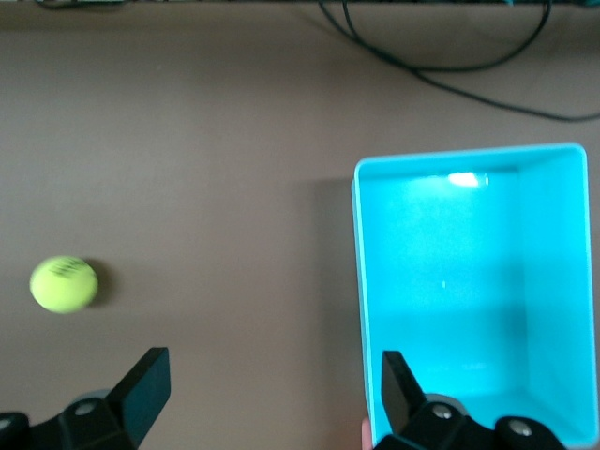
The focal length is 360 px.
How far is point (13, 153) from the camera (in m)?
0.468
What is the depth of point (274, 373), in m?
0.480
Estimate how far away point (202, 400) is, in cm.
48.1
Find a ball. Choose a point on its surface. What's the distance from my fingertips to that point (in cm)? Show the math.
Where the fingertips would meet: pixel (278, 358), depth ~ 16.4 cm
Ball: pixel (64, 284), depth ~ 42.7 cm
Forward = object depth - fingertip depth = 42.7 - 16.4 = 26.3 cm
Right of the fingertips ~ -27.2 cm
Down from the fingertips ~ 0.9 cm
Total distance = sqrt(forward**2 + right**2 + down**2) = sqrt(26.3**2 + (-27.2)**2 + 0.9**2) = 37.8 cm
